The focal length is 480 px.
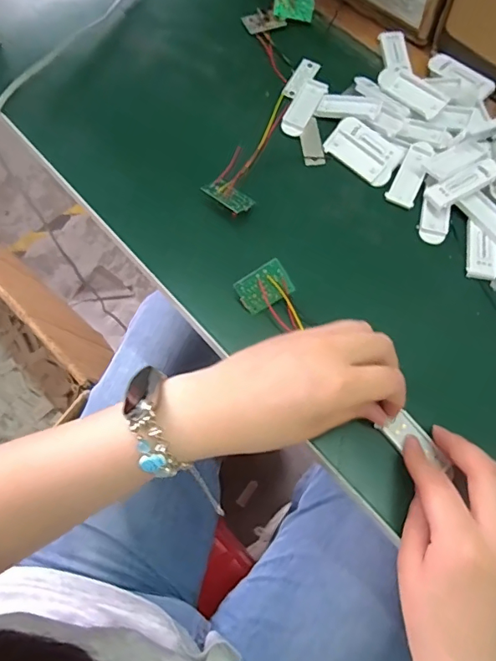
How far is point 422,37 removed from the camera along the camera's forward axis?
422 millimetres

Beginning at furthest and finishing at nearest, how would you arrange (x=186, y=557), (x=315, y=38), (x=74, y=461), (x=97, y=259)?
(x=97, y=259), (x=186, y=557), (x=315, y=38), (x=74, y=461)

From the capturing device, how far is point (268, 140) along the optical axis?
399 millimetres

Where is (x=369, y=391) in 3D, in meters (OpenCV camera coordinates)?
(0.068, 0.034, 0.270)

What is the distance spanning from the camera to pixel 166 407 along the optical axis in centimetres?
27.2

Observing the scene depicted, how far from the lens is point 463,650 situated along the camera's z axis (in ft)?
0.773

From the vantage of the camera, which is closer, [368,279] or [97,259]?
[368,279]

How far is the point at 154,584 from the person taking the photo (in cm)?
45.2

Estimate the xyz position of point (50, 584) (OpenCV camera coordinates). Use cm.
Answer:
(-17.2, 22.1, 41.3)

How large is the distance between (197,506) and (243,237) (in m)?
0.298

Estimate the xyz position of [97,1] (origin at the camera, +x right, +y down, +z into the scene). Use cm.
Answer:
(-13.8, -30.1, 44.9)

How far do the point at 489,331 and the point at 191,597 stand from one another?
1.239ft

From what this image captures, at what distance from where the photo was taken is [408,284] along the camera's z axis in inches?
14.04

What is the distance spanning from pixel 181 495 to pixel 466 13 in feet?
1.616

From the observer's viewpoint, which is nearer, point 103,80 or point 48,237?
point 103,80

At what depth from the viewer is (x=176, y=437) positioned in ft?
0.867

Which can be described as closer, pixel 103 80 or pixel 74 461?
pixel 74 461

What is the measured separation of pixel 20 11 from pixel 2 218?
92.3cm

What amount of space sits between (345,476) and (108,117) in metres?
0.340

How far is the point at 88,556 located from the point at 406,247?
39.0 centimetres

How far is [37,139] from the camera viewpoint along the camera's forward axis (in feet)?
1.302

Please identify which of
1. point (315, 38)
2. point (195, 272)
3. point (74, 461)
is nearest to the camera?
point (74, 461)

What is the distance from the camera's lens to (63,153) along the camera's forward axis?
39.4 centimetres
